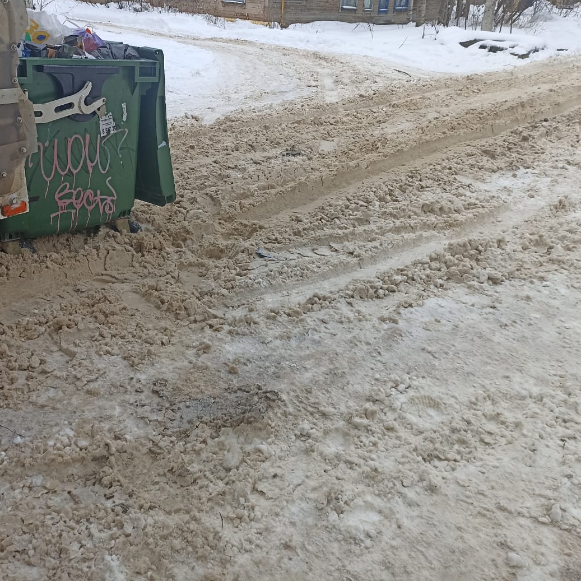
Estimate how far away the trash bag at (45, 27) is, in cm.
448.8
